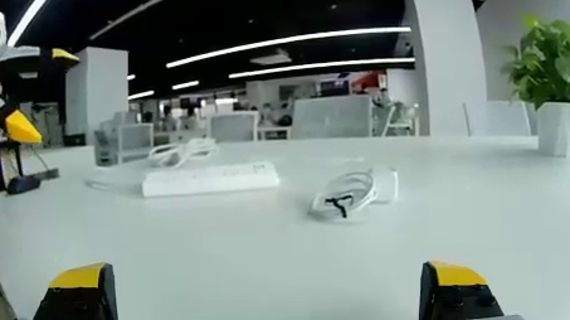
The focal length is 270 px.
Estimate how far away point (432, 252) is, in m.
0.165
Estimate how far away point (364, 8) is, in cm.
342.5
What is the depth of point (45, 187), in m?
0.447
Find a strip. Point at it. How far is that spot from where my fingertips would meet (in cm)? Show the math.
Where the fingertips would meet: at (290, 262), depth ≈ 12.8 cm
Strip: at (209, 179), depth ≈ 38.7 cm
Forward = object depth - fingertip depth = 38.7 - 12.8 = 25.9 cm
Right of the fingertips ≈ -9.8 cm
Down from the fingertips ≈ -1.7 cm
Total distance = sqrt(forward^2 + right^2 + down^2) = sqrt(25.9^2 + (-9.8)^2 + (-1.7)^2) = 27.7 cm
